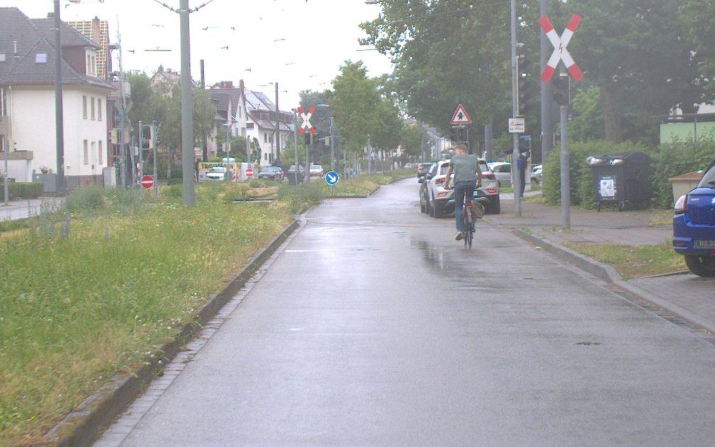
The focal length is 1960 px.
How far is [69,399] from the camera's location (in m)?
11.1

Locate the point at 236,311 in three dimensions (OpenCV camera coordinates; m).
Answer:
(-1.21, 0.88, 19.72)

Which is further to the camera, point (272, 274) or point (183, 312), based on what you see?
point (272, 274)

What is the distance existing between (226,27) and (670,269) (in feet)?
116

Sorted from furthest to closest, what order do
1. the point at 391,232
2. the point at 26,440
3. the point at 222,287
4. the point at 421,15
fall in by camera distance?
the point at 421,15 → the point at 391,232 → the point at 222,287 → the point at 26,440

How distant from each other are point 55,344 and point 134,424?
1.58 metres

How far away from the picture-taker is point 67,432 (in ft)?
33.2

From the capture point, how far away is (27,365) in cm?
1216

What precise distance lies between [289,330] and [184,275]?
9.17 feet

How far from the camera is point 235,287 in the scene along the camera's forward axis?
827 inches

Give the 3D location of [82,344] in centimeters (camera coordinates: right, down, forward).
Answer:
(-184, 80, 1315)

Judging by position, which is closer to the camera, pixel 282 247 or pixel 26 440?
pixel 26 440

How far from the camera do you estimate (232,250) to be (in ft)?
88.4

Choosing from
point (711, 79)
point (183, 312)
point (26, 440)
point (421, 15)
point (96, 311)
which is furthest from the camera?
point (421, 15)

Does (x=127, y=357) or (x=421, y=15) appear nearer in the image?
(x=127, y=357)

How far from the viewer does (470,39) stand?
249 ft

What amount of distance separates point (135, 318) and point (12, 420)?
5.55 metres

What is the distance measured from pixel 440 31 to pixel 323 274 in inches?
2050

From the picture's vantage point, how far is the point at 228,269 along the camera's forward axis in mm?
22117

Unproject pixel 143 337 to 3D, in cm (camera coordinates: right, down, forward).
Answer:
(-154, 82, 1414)

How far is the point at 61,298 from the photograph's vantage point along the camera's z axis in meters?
15.7

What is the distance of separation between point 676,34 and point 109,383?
39657mm

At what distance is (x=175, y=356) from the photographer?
46.2 ft
